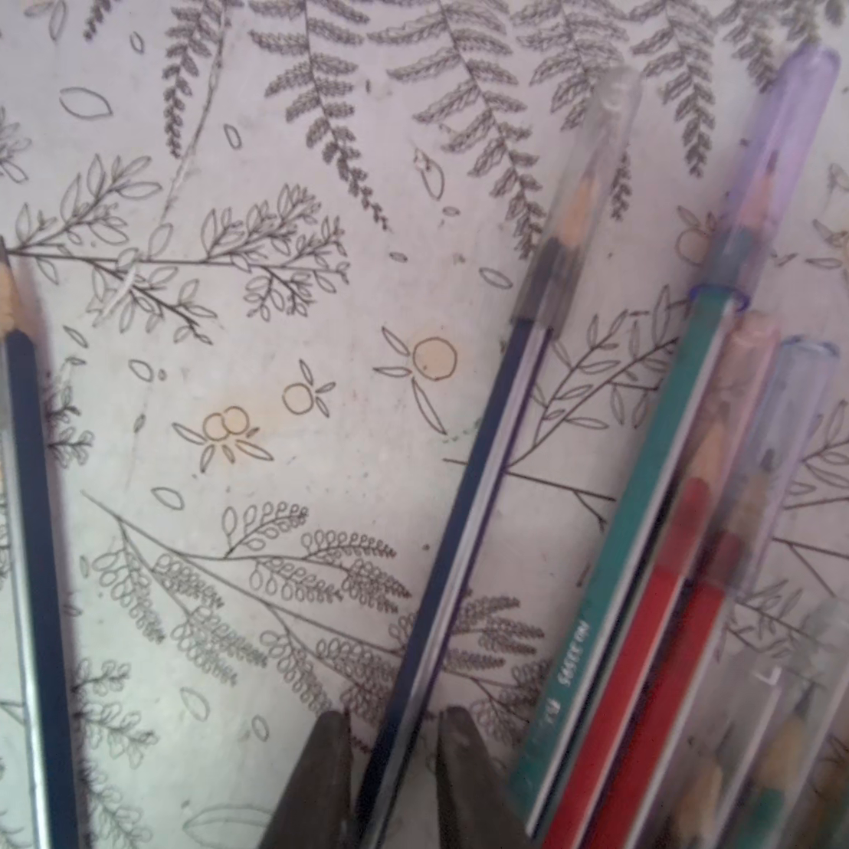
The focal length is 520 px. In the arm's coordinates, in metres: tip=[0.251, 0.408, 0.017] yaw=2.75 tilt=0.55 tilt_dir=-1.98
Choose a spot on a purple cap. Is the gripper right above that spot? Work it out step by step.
Purple cap: at (786, 122)
Going straight down, the gripper lands at: (395, 745)
Offset right in the picture ~ 0.079 m
Offset up in the picture ~ 0.114 m
Picture right, in the arm's axes = (cos(yaw), sin(yaw)) = (cos(2.75), sin(2.75)) = (-0.924, 0.382)
Picture up, in the arm's axes = (-sin(yaw), cos(yaw)) = (-0.382, -0.924)
Move = offset right * picture right + offset up * picture up = 0.079 * (-0.924, 0.382) + 0.114 * (-0.382, -0.924) = (-0.117, -0.075) m
Target = tip + move = (0.251, 0.408) + (-0.117, -0.075) = (0.134, 0.333) m
Distance to move = sqrt((-0.117)**2 + (-0.075)**2) = 0.139 m
Lined up (within 0.02 m)? 0.139 >= 0.02, so no
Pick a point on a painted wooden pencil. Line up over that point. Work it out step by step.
Painted wooden pencil: at (14, 355)
Going straight down, the gripper lands at: (395, 745)
Offset right in the picture ~ -0.072 m
Offset up in the picture ~ 0.067 m
Picture right, in the arm's axes = (cos(yaw), sin(yaw)) = (cos(2.75), sin(2.75)) = (-0.924, 0.382)
Picture up, in the arm's axes = (-sin(yaw), cos(yaw)) = (-0.382, -0.924)
Move = offset right * picture right + offset up * picture up = -0.072 * (-0.924, 0.382) + 0.067 * (-0.382, -0.924) = (0.041, -0.089) m
Target = tip + move = (0.251, 0.408) + (0.041, -0.089) = (0.292, 0.319) m
Distance to move = sqrt(0.041**2 + (-0.089)**2) = 0.098 m
Lined up already (within 0.02 m)? 0.098 >= 0.02, so no
